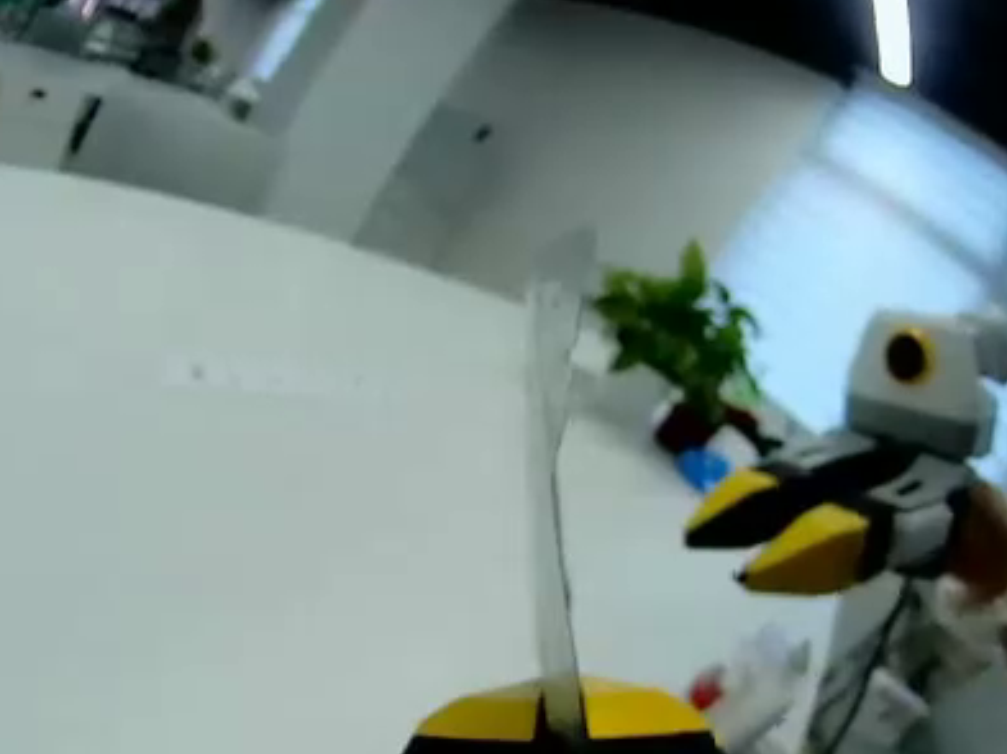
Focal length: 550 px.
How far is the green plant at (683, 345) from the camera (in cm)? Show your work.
Physical size ~ 30.8 cm
Edge pixels: (660, 277), (710, 422)
Apparent size = sqrt((710 - 660)**2 + (422 - 277)**2) = 153 px
Depth = focal length * physical size / apparent size = 550 * 30.8 / 153 = 110.7 cm
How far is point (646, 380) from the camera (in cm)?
104.0
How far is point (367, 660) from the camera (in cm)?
29.8
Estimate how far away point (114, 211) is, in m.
0.546
